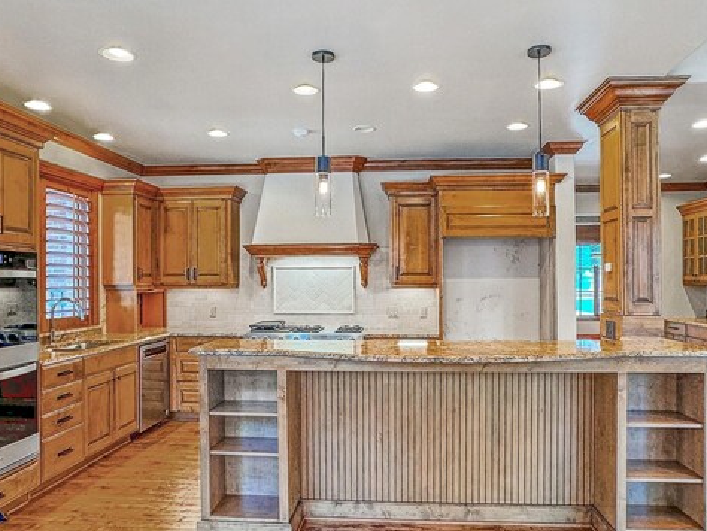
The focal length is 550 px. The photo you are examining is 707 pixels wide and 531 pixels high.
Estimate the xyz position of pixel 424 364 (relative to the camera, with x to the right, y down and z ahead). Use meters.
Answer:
(0.36, 0.51, 2.77)

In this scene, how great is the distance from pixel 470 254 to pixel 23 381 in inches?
164

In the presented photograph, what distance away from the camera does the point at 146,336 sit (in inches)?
204

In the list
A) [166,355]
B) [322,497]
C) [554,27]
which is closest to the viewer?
[554,27]

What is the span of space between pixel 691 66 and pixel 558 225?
2096 mm

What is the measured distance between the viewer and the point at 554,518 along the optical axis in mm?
3128

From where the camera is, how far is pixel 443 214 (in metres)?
5.37

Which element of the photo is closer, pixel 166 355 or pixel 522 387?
pixel 522 387

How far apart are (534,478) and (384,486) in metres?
0.88

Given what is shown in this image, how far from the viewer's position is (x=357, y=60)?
3.15m

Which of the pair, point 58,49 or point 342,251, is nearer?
point 58,49

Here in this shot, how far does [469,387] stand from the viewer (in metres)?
3.17

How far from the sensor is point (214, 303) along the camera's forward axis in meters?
6.13

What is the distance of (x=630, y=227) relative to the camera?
3362 mm

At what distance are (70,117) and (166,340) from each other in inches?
91.0

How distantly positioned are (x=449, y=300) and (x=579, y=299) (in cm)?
344

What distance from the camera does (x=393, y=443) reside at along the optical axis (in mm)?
3210

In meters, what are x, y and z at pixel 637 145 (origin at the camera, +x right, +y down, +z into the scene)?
(1.77, -0.75, 3.40)

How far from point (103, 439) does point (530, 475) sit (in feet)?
10.6

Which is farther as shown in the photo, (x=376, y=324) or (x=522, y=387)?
(x=376, y=324)

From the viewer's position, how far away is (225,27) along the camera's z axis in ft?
9.00

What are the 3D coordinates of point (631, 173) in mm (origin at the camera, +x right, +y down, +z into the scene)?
(1721, -566, 3375)

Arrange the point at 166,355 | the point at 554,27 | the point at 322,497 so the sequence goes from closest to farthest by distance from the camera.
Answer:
the point at 554,27 < the point at 322,497 < the point at 166,355
